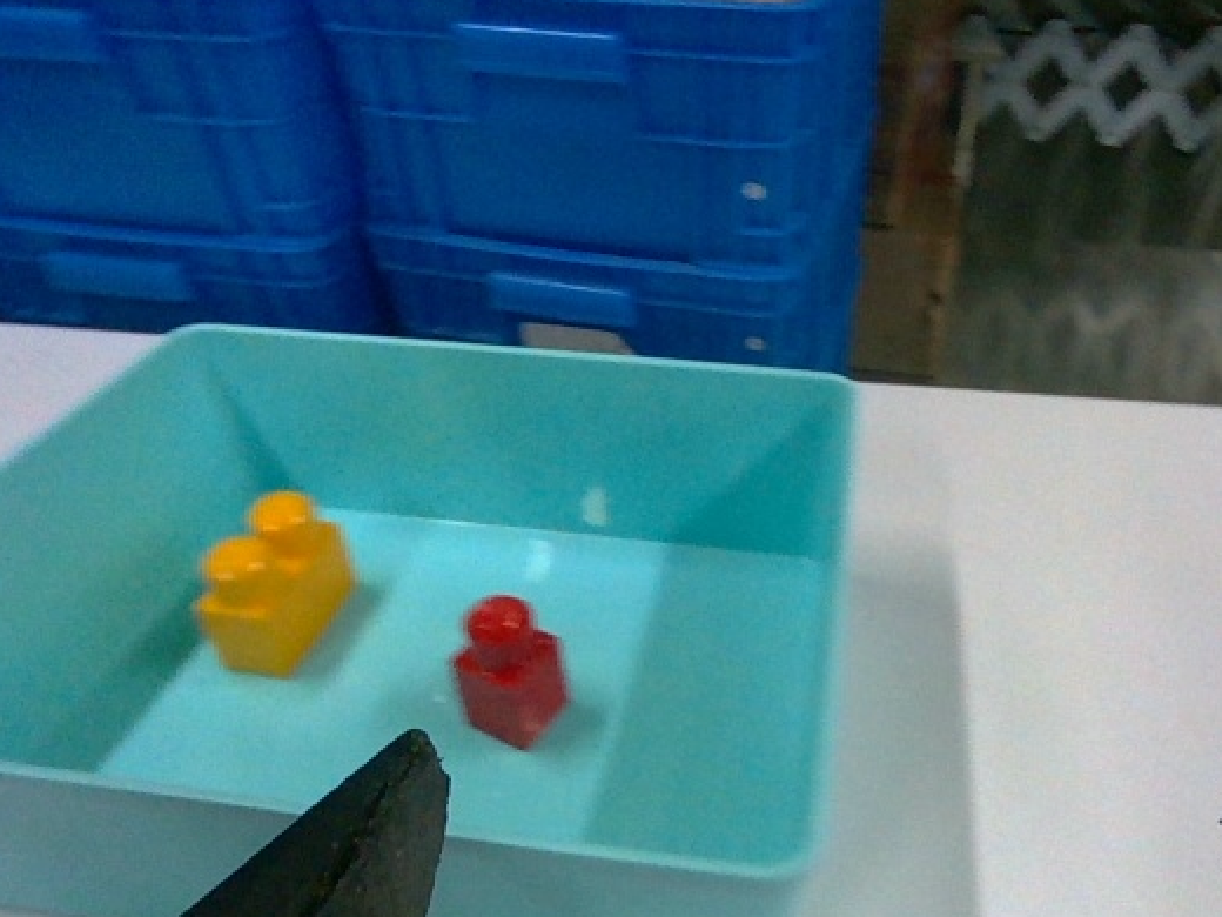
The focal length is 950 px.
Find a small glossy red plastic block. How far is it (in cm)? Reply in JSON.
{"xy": [508, 673], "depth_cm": 35.3}
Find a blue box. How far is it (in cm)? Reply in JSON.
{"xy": [45, 271], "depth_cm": 68.2}
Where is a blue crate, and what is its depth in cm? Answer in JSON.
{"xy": [635, 125], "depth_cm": 57.2}
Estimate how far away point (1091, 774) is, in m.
0.375
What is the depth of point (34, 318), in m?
0.717
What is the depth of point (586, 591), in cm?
44.1
